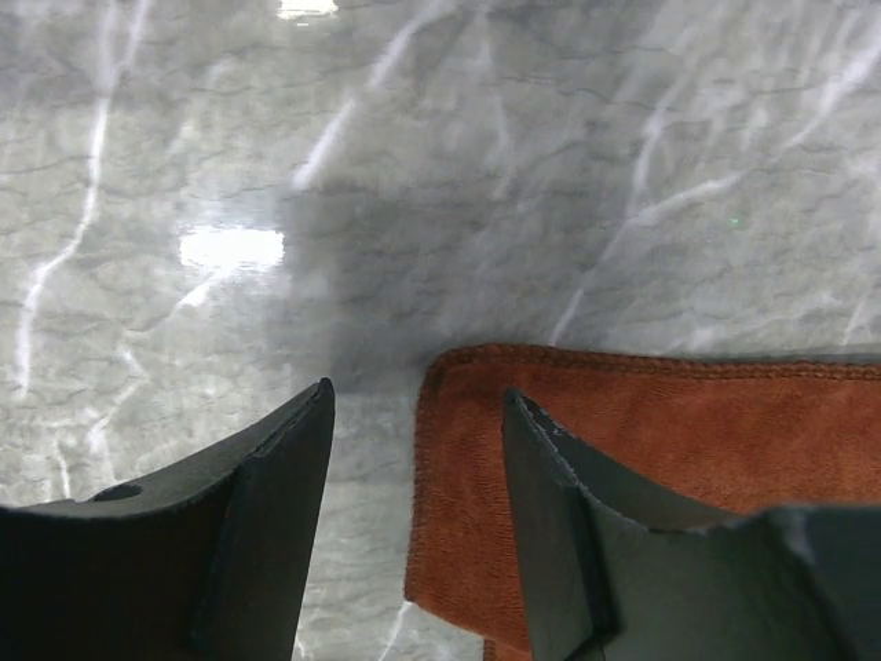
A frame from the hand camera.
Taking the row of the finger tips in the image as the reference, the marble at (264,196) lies above it.
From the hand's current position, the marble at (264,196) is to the left.
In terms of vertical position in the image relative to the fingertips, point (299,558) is further down.
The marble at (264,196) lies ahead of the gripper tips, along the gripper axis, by 2.6 centimeters.
